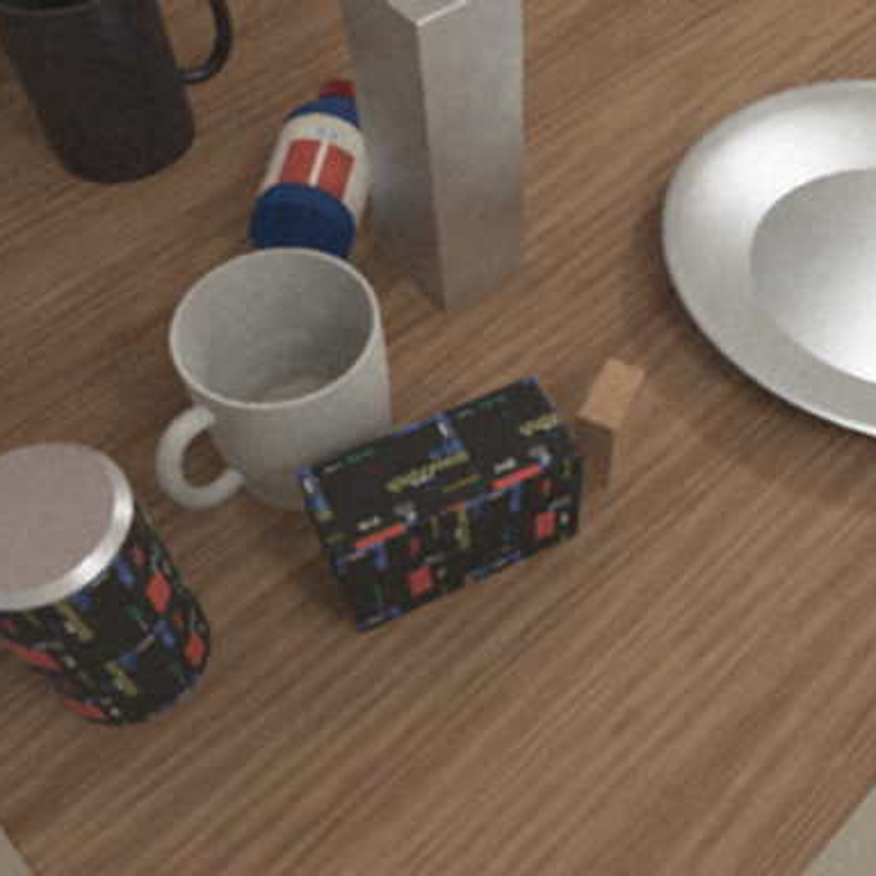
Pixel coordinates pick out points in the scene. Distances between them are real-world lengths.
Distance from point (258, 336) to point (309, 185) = 0.091 meters
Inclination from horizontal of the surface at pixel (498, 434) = 0°
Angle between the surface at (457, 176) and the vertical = 0°
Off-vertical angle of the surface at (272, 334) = 3°
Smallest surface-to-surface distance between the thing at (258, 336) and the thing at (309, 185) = 0.065 meters
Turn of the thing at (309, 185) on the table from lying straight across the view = 81°
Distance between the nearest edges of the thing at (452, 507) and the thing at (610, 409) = 0.013 meters
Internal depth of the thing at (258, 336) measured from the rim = 0.088 meters
